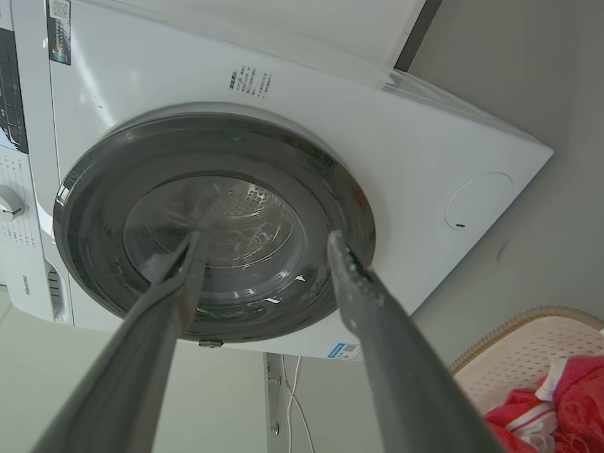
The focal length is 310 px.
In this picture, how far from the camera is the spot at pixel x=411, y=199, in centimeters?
51.5 centimeters
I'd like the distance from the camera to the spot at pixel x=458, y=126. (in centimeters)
45.6 centimeters
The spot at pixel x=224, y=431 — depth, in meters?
1.238 meters
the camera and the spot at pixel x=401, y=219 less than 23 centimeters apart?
no
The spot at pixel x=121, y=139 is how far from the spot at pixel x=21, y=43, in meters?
0.189 meters
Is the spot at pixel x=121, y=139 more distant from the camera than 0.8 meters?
no
